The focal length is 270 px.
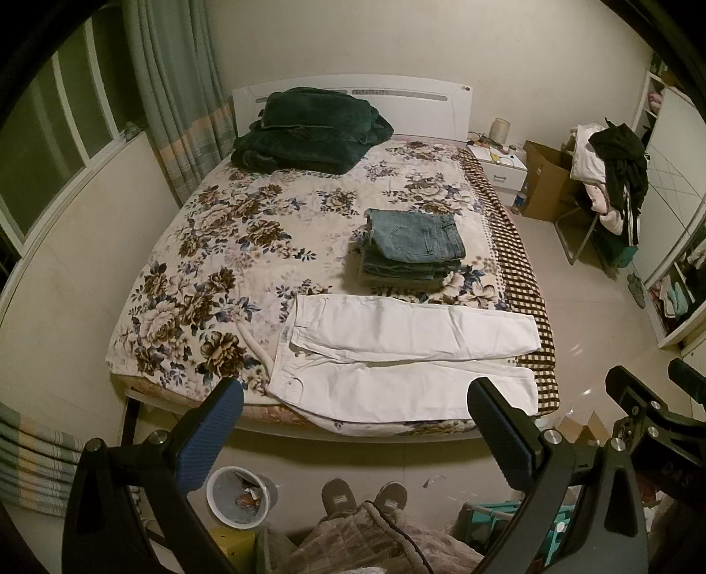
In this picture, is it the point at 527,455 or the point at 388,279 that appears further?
the point at 388,279

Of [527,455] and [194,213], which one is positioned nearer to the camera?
[527,455]

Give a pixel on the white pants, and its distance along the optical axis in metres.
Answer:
[397, 353], 0.679 metres

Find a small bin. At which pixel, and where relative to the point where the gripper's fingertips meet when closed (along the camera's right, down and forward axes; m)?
(238, 497), offset (-0.424, 0.689, 0.597)

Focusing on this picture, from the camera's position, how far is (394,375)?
65.9cm

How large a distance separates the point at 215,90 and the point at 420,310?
1715 mm

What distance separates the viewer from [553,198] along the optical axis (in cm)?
150.0

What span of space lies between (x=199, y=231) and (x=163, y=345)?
512 mm

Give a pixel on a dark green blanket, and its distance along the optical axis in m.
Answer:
[309,133], 1.142 m

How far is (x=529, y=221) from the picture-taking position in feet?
5.601

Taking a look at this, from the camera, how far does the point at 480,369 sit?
25.60 inches

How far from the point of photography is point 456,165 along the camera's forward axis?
127.5 cm

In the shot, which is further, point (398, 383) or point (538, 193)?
point (538, 193)

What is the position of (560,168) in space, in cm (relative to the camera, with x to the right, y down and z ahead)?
(139.8, -89.2, 126.9)

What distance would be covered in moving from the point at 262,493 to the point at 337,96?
6.088 feet

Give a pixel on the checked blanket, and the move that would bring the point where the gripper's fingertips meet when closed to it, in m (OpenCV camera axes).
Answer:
(521, 265), offset (0.607, -0.160, 0.714)

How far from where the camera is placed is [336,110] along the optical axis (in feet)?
3.908

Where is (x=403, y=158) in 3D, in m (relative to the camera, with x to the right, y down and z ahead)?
(0.265, -0.756, 1.291)

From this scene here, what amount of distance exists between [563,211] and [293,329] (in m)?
2.121

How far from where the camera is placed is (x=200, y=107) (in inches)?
42.03

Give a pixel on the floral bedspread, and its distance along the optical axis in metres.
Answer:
(212, 247), 0.913 metres

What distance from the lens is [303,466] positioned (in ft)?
2.906
